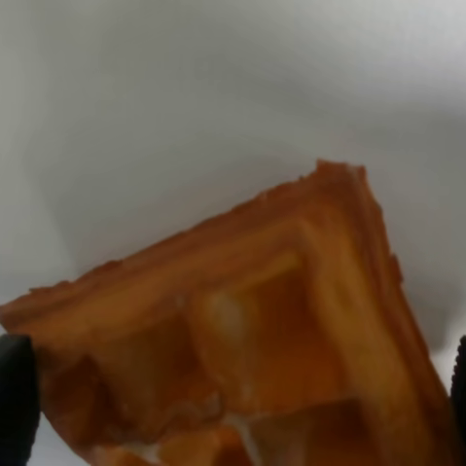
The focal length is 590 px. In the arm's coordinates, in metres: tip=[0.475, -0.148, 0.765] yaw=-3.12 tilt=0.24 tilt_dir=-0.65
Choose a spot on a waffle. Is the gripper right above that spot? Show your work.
Waffle: at (251, 321)
Where the gripper would land: (245, 380)
Offset right in the picture ≈ 0.002 m
Offset up in the picture ≈ 0.019 m
Picture right, in the arm's axes = (cos(yaw), sin(yaw)) = (cos(-3.12), sin(-3.12)) = (-1.000, -0.022)
Picture up, in the arm's axes = (-sin(yaw), cos(yaw)) = (0.022, -1.000)
Move = offset right × picture right + offset up × picture up = 0.002 × (-1.000, -0.022) + 0.019 × (0.022, -1.000) = (-0.002, -0.019) m
Goal = tip + move = (0.475, -0.148) + (-0.002, -0.019) = (0.473, -0.167) m
Distance to move = √((-0.002)² + (-0.019)²) = 0.019 m
Lined up (within 0.02 m)? 0.019 < 0.02, so yes
